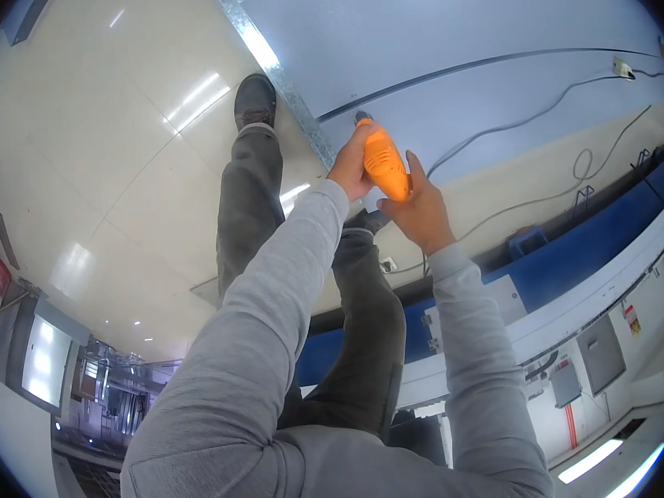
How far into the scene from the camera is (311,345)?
1.346m

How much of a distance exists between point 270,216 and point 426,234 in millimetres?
295

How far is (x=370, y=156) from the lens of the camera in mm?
392

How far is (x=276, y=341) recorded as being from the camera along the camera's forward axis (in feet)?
0.812

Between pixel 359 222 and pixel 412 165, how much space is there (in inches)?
20.87

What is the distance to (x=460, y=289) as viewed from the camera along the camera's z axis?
1.061 ft

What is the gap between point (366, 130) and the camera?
0.390 metres

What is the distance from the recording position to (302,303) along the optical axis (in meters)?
0.313

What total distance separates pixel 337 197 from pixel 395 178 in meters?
0.095

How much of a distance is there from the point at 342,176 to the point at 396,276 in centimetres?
91.6

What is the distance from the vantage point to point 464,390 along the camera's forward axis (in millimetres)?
281

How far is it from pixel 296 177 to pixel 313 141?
15.0cm

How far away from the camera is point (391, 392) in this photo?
0.492 m

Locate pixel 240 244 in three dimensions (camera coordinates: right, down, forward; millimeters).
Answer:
(-152, -6, 410)

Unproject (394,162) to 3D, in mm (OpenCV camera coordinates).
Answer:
(97, -134, 375)

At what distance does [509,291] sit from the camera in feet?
3.254

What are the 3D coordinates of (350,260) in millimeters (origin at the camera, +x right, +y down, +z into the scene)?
(61, 38, 842)
